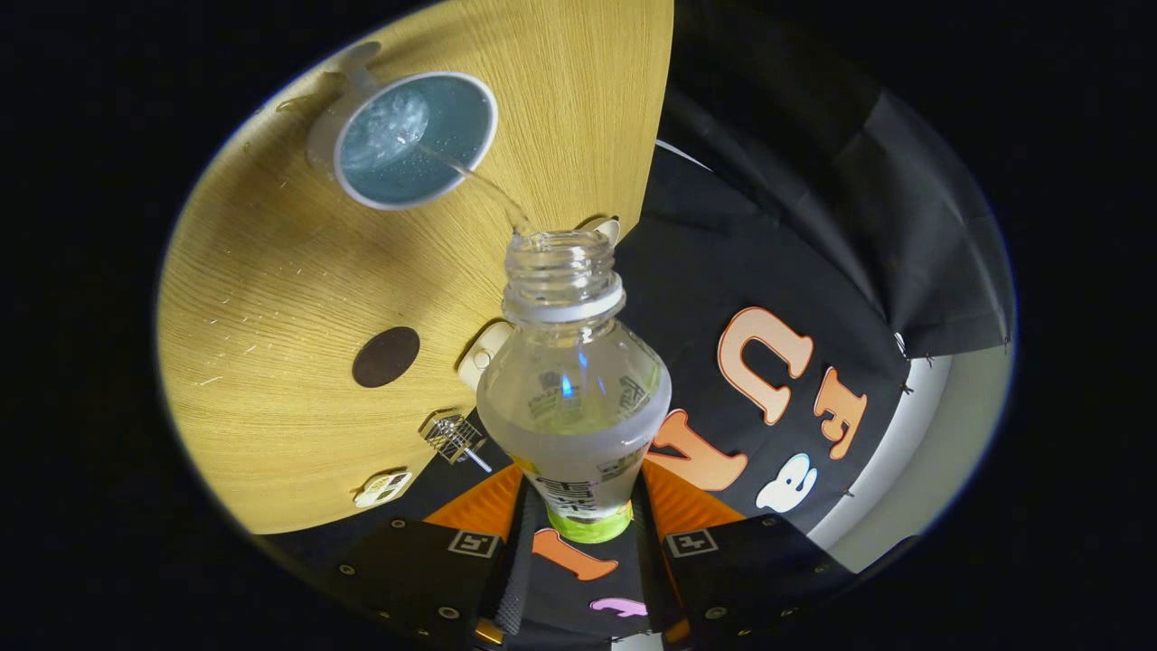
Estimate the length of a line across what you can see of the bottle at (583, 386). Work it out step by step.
True size ≈ 5.5 cm
Opposite edges: (488, 365), (668, 406)
Apparent size = √((668 − 488)² + (406 − 365)²) = 185 px
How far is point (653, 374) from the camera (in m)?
0.083
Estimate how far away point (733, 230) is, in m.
0.807
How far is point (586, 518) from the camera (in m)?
0.115
